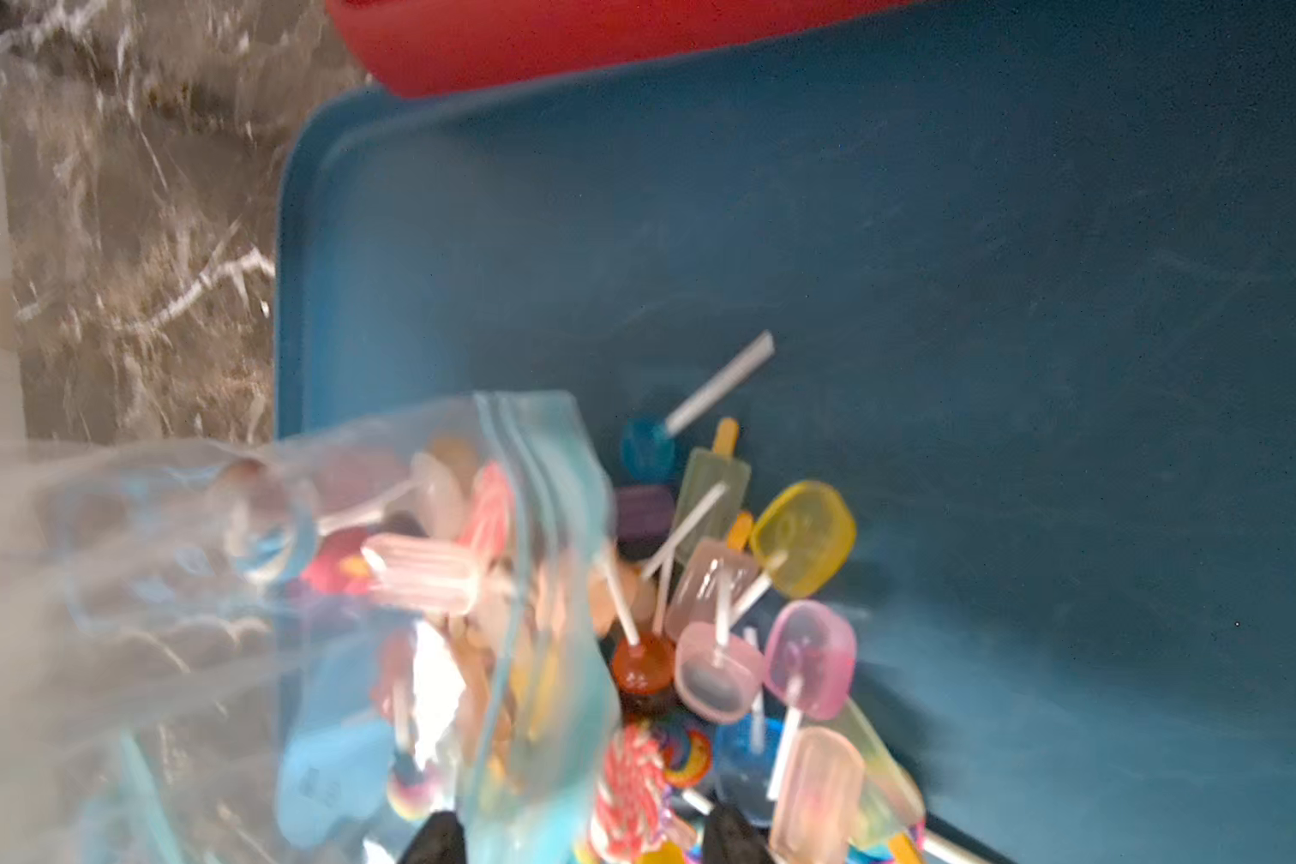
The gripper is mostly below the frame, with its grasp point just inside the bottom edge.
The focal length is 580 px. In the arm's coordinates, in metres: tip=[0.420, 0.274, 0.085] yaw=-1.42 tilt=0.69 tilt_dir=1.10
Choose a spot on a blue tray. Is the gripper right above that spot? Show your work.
Blue tray: at (1052, 219)
Where the gripper would land: (699, 729)
Gap right in the picture ≈ 0.060 m
Gap up in the picture ≈ 0.100 m
Picture right, in the arm's axes = (cos(yaw), sin(yaw)) = (cos(-1.42), sin(-1.42)) = (0.150, -0.989)
Picture up, in the arm's axes = (-sin(yaw), cos(yaw)) = (0.989, 0.150)
Move = gap right × picture right + gap up × picture up = 0.060 × (0.150, -0.989) + 0.100 × (0.989, 0.150) = (0.108, -0.044) m
New position = tip + move = (0.420, 0.274) + (0.108, -0.044) = (0.528, 0.230) m
Length of the move = √(0.108² + (-0.044)²) = 0.117 m
Lined up (within 0.02 m)? 0.117 ≥ 0.02, so no
